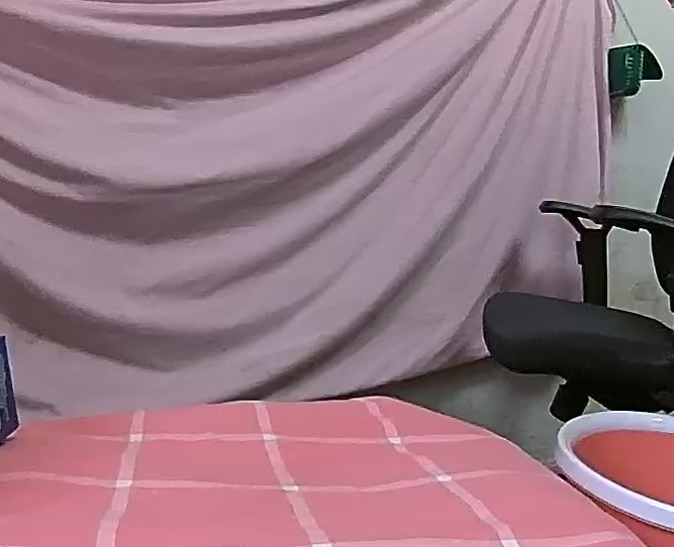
Tell me how far into the scene the pink sheet at [192, 152] sits, measured from the camera. [m]
Don't guess: give 'none' if it isn't shown.
Close to 1.166 meters.
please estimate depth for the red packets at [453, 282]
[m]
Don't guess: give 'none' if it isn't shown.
none
